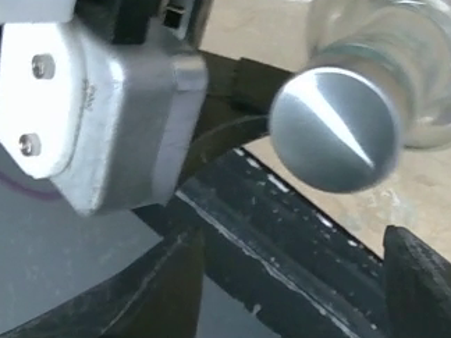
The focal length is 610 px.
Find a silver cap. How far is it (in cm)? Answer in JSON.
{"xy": [338, 116], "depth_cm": 15.7}
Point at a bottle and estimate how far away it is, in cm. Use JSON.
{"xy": [425, 10], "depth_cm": 22.6}
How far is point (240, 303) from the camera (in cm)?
49.0
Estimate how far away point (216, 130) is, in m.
0.230
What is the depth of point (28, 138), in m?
0.138
